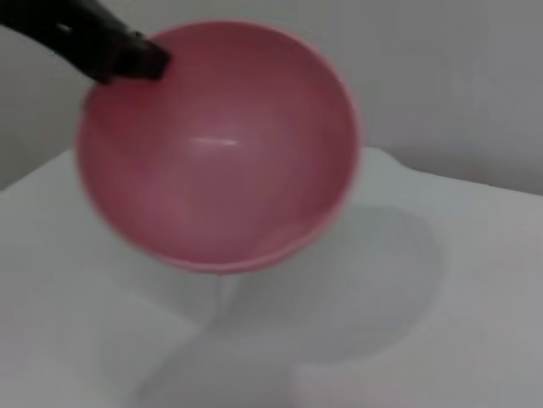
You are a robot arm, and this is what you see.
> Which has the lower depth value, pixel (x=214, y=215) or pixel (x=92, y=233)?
Pixel (x=214, y=215).
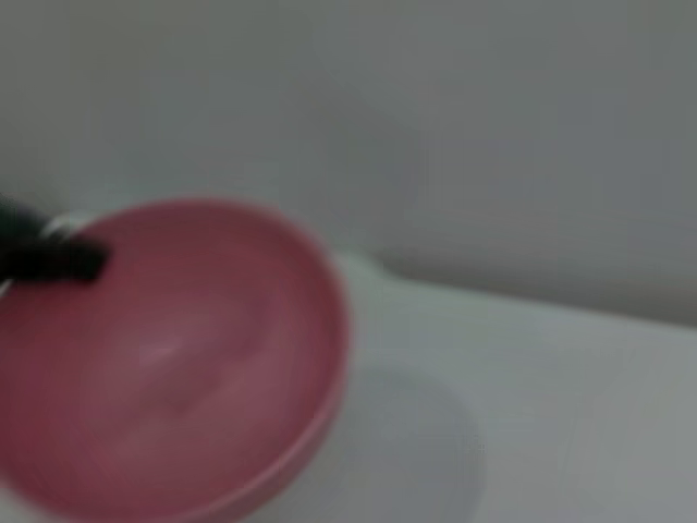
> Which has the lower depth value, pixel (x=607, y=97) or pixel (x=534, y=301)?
Pixel (x=607, y=97).
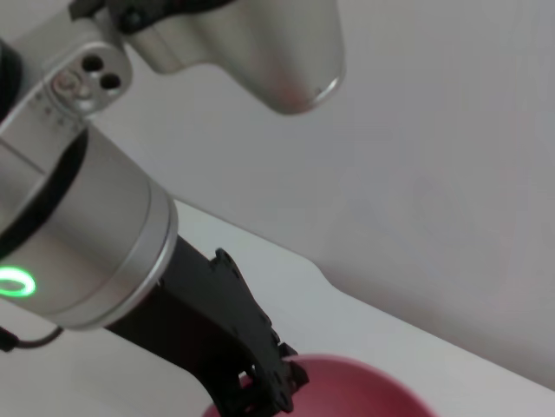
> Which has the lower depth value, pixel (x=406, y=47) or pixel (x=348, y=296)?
Pixel (x=406, y=47).
